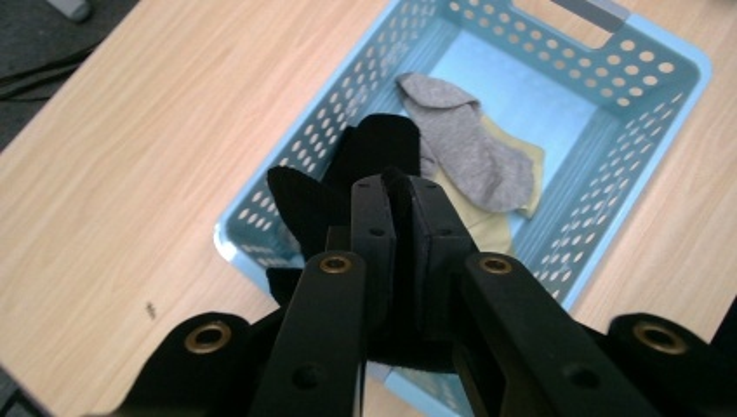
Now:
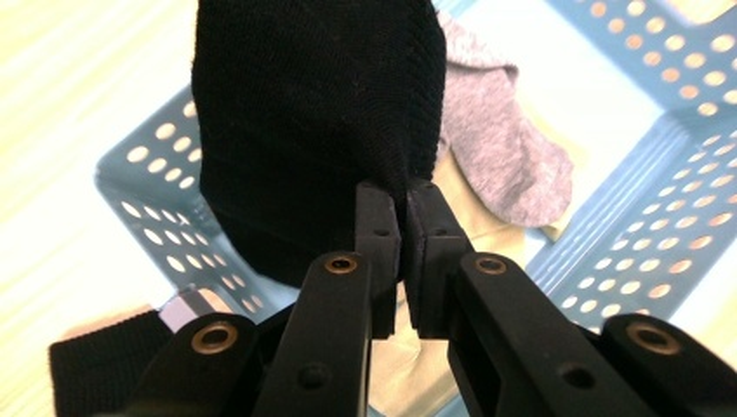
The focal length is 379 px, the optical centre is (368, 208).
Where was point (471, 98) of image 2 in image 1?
[449, 129]
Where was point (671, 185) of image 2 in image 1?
[606, 161]
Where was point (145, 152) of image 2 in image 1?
[247, 211]
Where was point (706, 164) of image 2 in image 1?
[625, 143]
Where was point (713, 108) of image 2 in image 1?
[626, 101]
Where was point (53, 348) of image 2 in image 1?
hidden
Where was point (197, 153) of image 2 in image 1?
[272, 205]
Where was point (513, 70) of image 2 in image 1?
[476, 103]
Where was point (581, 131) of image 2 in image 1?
[536, 134]
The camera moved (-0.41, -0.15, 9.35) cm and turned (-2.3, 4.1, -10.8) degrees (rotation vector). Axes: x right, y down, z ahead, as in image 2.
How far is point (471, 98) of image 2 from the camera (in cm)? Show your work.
Same point in image 1: (449, 129)
Lens distortion: small
With the camera's turn undone = (449, 129) rotated by (2.3, -4.1, 10.8) degrees = (436, 128)
Shift in x = 436 - 471 = -35 px
Pixels from centre = 436 - 368 = 68 px
Depth = (focal length * move right - pixels from centre * move ahead) / shift = (379 * (-0.41) - 68 * 9.35) / (-35) = (-155.39 - 635.8) / (-35) = -791.19 / (-35) = 22.6 cm
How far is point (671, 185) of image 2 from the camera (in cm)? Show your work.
Same point in image 1: (606, 161)
Lens distortion: small
With the camera's turn undone = (606, 161) rotated by (2.3, -4.1, 10.8) degrees = (576, 189)
Shift in x = 576 - 671 = -95 px
Pixels from centre = 576 - 368 = 208 px
Depth = (focal length * move right - pixels from centre * move ahead) / shift = (379 * (-0.41) - 208 * 9.35) / (-95) = (-155.39 - 1944.8) / (-95) = -2100.19 / (-95) = 22.1 cm
